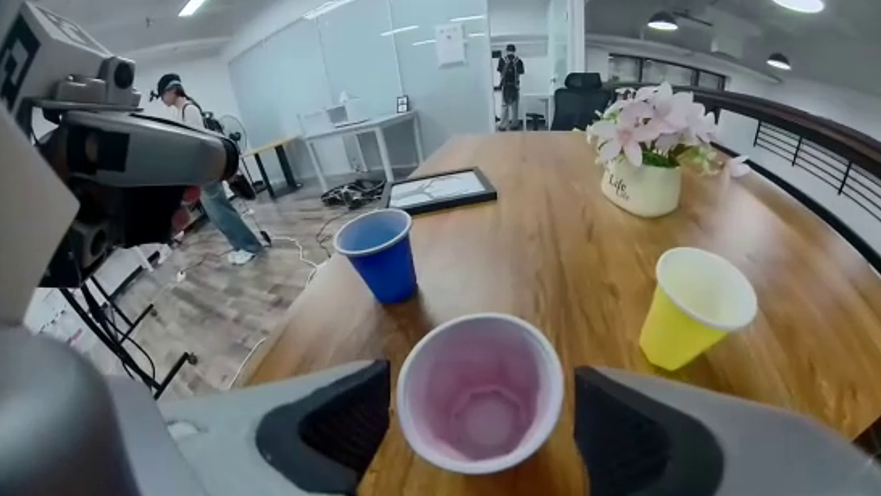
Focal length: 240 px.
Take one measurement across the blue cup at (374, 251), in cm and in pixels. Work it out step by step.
True span ≈ 9.0 cm
Edges: (371, 213), (378, 300)
Apparent span = sqrt((378 - 371)^2 + (300 - 213)^2) = 87 px
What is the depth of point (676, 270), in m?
0.147
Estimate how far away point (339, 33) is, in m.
2.328
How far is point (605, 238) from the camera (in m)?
0.299
